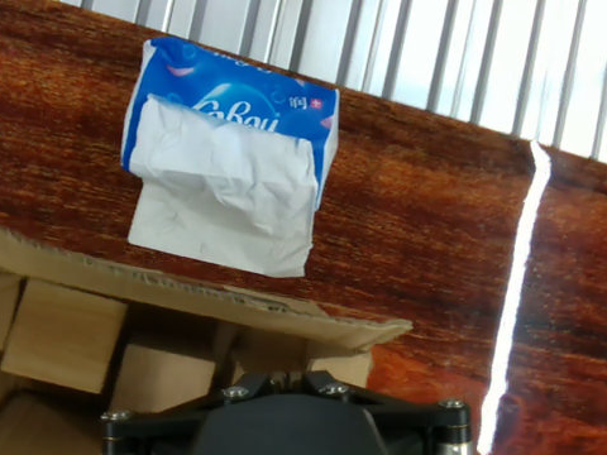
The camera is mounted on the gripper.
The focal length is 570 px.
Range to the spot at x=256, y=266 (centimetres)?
45 centimetres
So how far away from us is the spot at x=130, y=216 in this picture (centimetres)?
43 centimetres
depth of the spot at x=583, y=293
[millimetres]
520 millimetres
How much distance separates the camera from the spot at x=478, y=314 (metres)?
0.50 metres
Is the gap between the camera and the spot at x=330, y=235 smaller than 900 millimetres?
yep
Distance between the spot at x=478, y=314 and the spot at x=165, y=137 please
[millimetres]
301 millimetres
